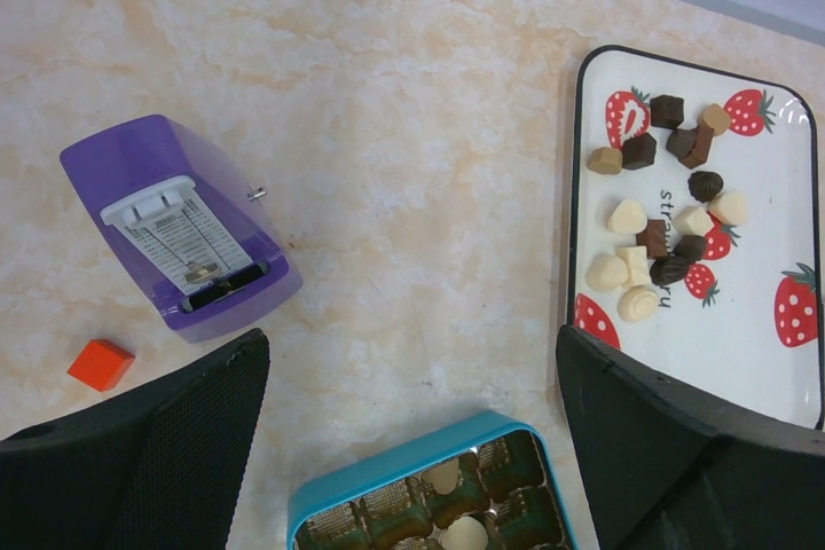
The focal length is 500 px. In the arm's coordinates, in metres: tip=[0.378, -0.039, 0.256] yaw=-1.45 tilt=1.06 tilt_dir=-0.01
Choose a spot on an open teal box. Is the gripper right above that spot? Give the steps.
Open teal box: at (411, 464)
Spot straight below the gripper: (340, 352)
Gap right in the picture ≈ 0.045 m
Gap up in the picture ≈ -0.074 m
Picture right, in the arm's axes = (cos(yaw), sin(yaw)) = (cos(-1.45), sin(-1.45)) = (0.121, -0.993)
Picture up, in the arm's axes = (-sin(yaw), cos(yaw)) = (0.993, 0.121)
Move = gap right · picture right + gap up · picture up = 0.045 · (0.121, -0.993) + (-0.074) · (0.993, 0.121) = (-0.068, -0.054) m
New position = tip + move = (0.378, -0.039) + (-0.068, -0.054) = (0.310, -0.093) m
Distance to move = √((-0.068)² + (-0.054)²) = 0.087 m
Lined up (within 0.02 m)? 0.087 ≥ 0.02, so no
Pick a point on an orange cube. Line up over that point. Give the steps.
Orange cube: at (99, 363)
Spot straight below the gripper: (340, 352)
Gap right in the picture ≈ -0.156 m
Gap up in the picture ≈ -0.009 m
Picture right, in the arm's axes = (cos(yaw), sin(yaw)) = (cos(-1.45), sin(-1.45)) = (0.121, -0.993)
Picture up, in the arm's axes = (-sin(yaw), cos(yaw)) = (0.993, 0.121)
Move = gap right · picture right + gap up · picture up = -0.156 · (0.121, -0.993) + (-0.009) · (0.993, 0.121) = (-0.028, 0.154) m
New position = tip + move = (0.378, -0.039) + (-0.028, 0.154) = (0.350, 0.115) m
Distance to move = √((-0.028)² + 0.154²) = 0.157 m
Lined up already (within 0.02 m)? 0.157 ≥ 0.02, so no
